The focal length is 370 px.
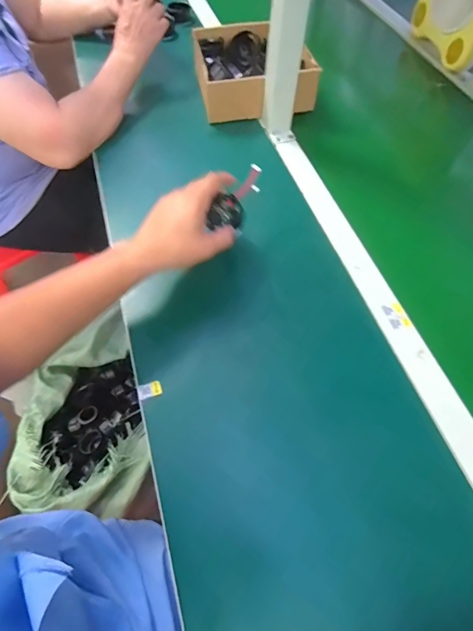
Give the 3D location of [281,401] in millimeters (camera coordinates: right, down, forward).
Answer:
(53, 102, 444)

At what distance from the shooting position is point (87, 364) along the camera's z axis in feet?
2.822

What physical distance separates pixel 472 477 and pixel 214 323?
318 mm

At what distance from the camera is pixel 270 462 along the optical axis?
0.424 m

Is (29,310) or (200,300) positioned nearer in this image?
(29,310)

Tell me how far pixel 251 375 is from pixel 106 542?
25.6 centimetres

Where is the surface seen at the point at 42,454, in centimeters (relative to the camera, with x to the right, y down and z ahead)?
(-40.7, 29.2, 78.6)

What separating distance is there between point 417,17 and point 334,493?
990 mm

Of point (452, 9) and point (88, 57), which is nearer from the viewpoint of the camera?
point (452, 9)

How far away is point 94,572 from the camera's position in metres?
0.390

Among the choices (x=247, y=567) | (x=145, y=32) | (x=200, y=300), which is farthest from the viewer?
(x=145, y=32)

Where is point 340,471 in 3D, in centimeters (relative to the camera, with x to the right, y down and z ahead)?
(11.2, 16.7, 40.1)

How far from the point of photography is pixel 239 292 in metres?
0.467

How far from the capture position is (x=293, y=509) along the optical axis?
399 mm

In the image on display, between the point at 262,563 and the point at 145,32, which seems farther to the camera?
the point at 145,32

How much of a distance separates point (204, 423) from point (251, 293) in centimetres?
16.6

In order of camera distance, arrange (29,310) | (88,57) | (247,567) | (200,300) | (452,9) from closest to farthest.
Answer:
(29,310) < (247,567) < (200,300) < (452,9) < (88,57)

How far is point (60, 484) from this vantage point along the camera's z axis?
30.52 inches

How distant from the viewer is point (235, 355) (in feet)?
1.488

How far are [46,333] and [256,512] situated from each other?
0.943 ft

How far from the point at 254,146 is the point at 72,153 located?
0.299 meters

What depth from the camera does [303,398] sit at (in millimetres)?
440

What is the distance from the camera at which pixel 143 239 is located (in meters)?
0.408
